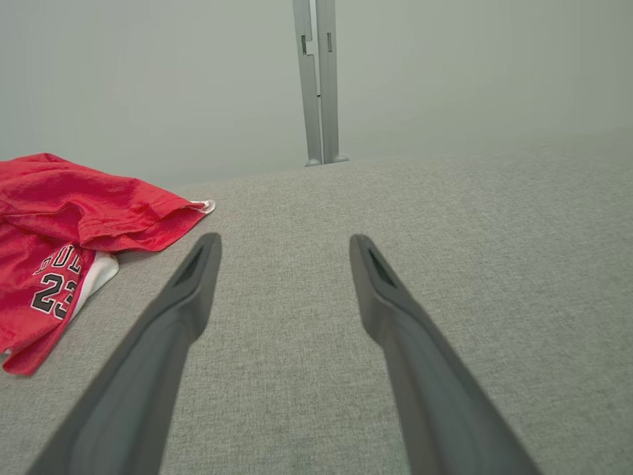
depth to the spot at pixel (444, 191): 34.4 centimetres
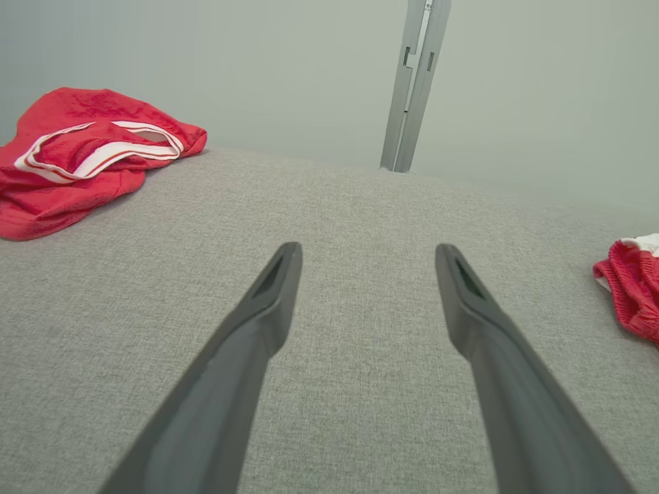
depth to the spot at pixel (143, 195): 34.7 centimetres
